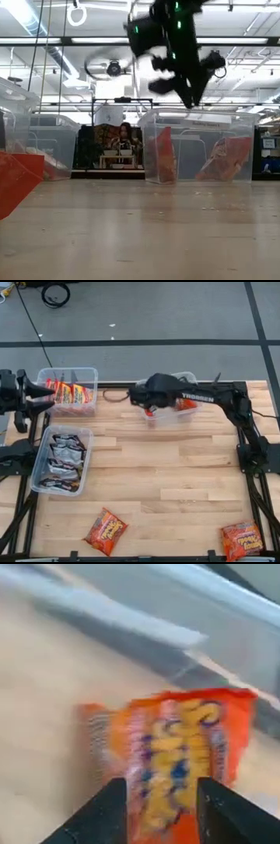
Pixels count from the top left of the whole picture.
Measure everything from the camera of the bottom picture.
1. what is distance of point column 258, row 592 to the camera
In m, please. No need to be exact.
About 1.79m
2. distance from camera to the orange-red noodle packet at column 174, row 764 in m? No need to be exact.
About 0.24m
3. the depth at point column 44, row 630 in m? No need to be exact.
About 0.30m
4. how much farther is point column 166, row 646 compared to point column 45, row 765
In m, please. No need to be exact.
About 0.08m
5. For this photo, is point column 136, row 789 or point column 135, row 641 closer to the camera?
Point column 136, row 789
